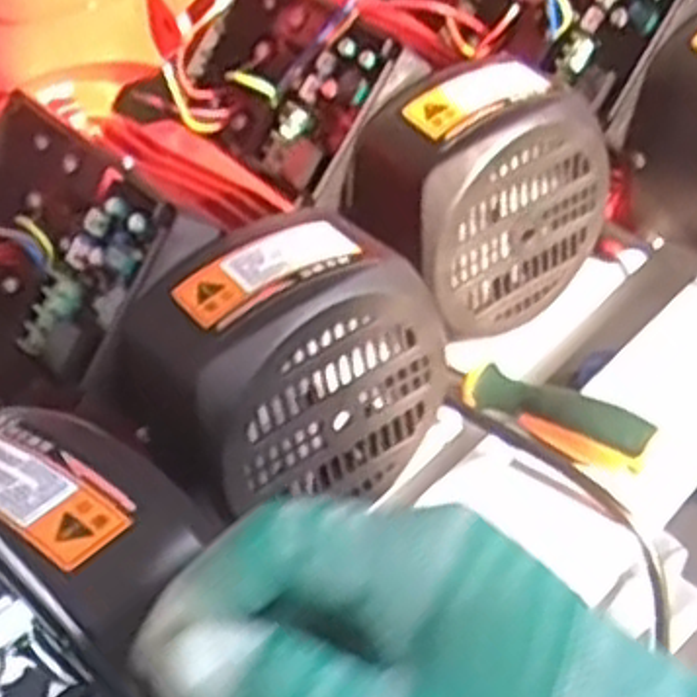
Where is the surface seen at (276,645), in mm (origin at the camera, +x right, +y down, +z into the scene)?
(-18, 73, 274)

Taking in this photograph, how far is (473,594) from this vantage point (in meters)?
0.262

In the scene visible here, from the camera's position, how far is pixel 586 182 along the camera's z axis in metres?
0.525

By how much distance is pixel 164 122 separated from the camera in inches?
21.61

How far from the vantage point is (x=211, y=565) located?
29.0cm

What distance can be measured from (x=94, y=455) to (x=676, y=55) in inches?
13.79

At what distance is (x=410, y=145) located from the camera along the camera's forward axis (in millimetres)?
500

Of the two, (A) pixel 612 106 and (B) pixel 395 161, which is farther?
(A) pixel 612 106

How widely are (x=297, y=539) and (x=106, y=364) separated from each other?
0.176m

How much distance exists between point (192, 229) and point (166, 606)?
175 millimetres

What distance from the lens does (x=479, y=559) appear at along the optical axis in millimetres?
267

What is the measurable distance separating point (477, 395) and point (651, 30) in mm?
197

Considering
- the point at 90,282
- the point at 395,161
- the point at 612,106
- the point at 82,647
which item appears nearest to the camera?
the point at 82,647

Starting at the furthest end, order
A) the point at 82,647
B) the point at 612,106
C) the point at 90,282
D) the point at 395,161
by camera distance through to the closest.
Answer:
the point at 612,106 > the point at 395,161 > the point at 90,282 > the point at 82,647

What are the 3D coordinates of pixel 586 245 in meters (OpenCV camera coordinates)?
(0.117, -0.050, 0.553)

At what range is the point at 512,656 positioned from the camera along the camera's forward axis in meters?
0.256

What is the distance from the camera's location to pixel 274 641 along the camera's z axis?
10.83 inches

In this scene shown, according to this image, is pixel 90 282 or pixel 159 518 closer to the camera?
pixel 159 518

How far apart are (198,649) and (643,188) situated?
1.303ft

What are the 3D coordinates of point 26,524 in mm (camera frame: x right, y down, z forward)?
(-93, 52, 337)

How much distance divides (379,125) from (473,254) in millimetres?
70

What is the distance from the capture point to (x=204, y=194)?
1.565ft
